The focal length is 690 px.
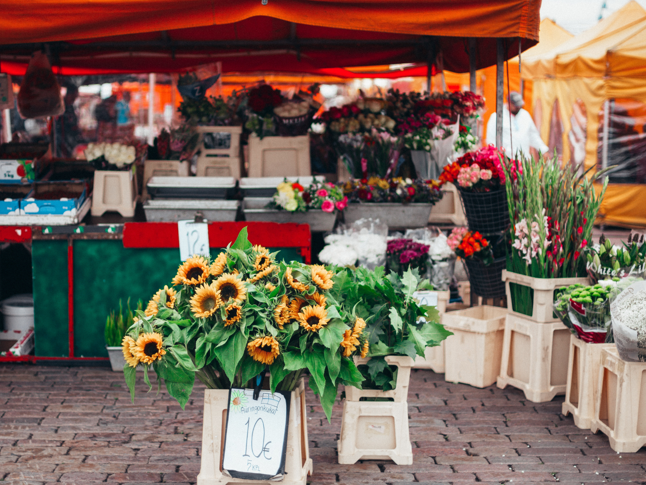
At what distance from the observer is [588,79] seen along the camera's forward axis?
38.0ft

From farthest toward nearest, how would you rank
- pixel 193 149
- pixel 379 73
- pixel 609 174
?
pixel 609 174 → pixel 379 73 → pixel 193 149

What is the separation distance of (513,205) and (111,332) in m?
2.86

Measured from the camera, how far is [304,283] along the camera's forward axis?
2.81m

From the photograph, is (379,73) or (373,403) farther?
(379,73)

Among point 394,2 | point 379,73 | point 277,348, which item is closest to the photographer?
point 277,348

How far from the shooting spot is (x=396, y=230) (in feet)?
17.5

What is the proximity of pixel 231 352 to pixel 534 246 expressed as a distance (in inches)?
90.7

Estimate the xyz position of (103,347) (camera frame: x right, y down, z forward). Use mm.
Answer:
(-1591, 760, 4941)

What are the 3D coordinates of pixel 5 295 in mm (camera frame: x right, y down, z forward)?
(-2518, 422, 5380)

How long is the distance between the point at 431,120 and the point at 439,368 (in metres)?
1.98

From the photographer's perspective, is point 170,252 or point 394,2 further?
point 170,252

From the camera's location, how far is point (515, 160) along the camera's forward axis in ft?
14.4

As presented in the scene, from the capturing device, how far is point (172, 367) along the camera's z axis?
108 inches

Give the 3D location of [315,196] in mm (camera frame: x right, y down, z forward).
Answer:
(-57, -334, 4934)

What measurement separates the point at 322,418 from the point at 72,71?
6.53 m

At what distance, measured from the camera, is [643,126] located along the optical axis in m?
11.2

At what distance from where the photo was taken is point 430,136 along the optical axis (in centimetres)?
551

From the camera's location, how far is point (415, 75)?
915 centimetres

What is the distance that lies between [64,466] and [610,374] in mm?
2894

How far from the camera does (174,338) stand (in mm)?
2748

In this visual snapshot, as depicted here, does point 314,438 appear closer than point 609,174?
Yes

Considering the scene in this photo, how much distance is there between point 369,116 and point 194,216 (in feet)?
5.54
